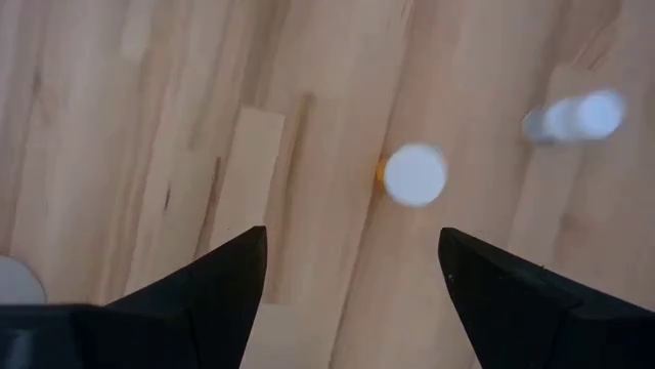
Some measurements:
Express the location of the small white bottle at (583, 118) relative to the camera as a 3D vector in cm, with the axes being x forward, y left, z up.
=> (24.2, -18.8, 5.1)
